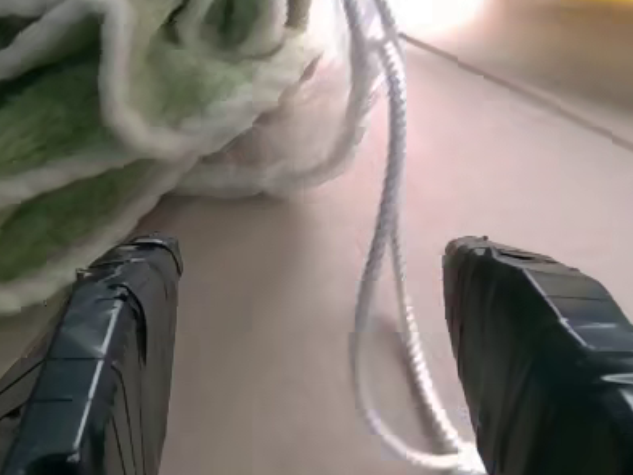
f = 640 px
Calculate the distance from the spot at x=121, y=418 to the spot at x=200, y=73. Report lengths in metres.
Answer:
0.106 metres
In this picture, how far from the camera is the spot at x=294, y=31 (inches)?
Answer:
7.3 inches
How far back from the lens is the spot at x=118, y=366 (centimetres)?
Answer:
6.3 centimetres
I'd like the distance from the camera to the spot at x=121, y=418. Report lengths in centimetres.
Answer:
6.2 centimetres
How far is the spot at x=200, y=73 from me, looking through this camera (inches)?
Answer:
5.9 inches
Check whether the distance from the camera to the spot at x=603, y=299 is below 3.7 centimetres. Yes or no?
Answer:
no
